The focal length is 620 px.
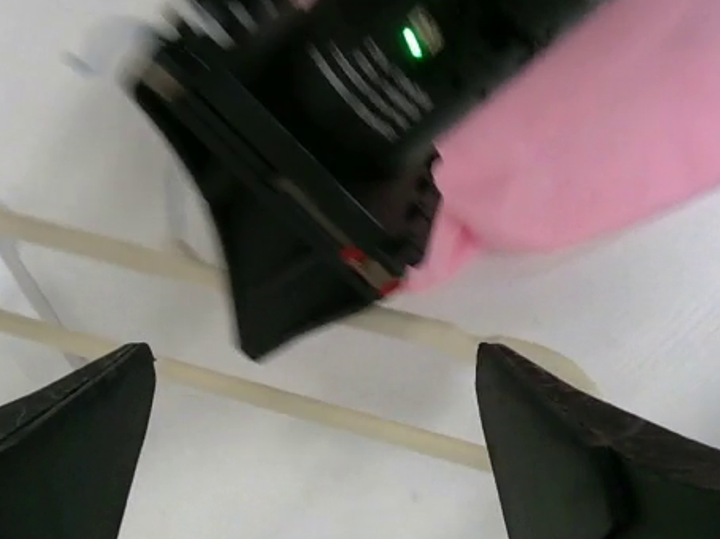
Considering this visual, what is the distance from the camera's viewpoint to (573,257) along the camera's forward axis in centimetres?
35.5

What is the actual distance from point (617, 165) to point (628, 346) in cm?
10.1

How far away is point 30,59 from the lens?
422 mm

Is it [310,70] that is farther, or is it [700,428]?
[700,428]

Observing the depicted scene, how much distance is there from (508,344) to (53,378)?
296 millimetres

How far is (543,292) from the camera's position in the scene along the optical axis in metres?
0.356

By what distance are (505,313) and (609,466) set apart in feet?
0.934

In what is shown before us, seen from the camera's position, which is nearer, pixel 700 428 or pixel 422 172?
pixel 422 172

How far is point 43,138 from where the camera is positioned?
416mm

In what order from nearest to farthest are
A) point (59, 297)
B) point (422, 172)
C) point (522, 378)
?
point (522, 378) < point (422, 172) < point (59, 297)

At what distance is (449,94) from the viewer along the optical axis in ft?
0.552

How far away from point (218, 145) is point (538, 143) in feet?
0.766

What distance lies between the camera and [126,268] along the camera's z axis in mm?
400

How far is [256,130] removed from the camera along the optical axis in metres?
0.171

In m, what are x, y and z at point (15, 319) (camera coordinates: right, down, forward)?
(-0.236, 0.034, 0.412)

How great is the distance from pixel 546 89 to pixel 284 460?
0.268 meters

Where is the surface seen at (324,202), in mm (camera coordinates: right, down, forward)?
(-10, -19, 178)

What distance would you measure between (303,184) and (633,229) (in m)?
0.240

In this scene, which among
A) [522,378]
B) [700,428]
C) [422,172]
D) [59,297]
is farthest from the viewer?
[59,297]

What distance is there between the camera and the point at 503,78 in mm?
170

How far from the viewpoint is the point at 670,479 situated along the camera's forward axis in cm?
6.8

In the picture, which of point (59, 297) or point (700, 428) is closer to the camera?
point (700, 428)

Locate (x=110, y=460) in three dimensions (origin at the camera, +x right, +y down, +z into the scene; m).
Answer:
(-0.050, 0.038, 0.120)
